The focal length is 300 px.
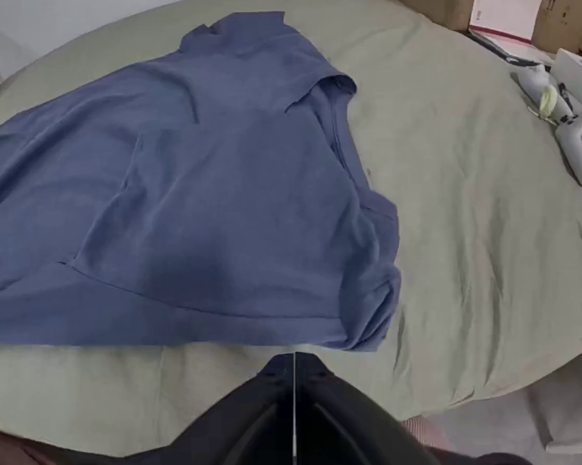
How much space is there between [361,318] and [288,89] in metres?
0.251

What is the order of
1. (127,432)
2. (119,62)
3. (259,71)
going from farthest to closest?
(119,62) → (259,71) → (127,432)

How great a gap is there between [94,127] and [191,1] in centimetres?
70.9

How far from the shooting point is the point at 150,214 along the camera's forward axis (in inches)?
8.42

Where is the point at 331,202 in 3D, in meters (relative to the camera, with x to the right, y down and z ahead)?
(0.029, -0.021, 0.209)

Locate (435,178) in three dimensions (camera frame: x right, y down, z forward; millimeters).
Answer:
(121, -45, 229)

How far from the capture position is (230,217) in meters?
0.208

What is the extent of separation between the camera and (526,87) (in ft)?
1.079

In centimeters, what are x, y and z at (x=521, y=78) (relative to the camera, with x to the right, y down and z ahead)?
(36.5, -24.5, 33.7)

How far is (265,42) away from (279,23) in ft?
0.211

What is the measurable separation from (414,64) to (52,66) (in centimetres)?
90.3

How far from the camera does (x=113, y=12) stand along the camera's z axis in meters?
0.744

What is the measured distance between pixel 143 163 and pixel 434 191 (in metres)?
0.254

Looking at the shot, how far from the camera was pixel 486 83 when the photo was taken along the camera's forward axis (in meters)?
0.336

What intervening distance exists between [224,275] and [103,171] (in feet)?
0.619

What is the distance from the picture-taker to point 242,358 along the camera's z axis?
15.8cm

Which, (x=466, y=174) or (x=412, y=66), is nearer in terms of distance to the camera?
(x=466, y=174)

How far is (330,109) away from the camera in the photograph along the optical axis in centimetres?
27.9

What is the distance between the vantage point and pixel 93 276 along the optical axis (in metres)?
0.190

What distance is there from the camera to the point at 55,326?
0.168 meters

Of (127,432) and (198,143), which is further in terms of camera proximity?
(198,143)

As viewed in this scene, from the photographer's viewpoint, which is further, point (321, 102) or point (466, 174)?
point (321, 102)

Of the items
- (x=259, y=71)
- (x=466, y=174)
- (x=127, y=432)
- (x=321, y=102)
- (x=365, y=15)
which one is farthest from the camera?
(x=365, y=15)
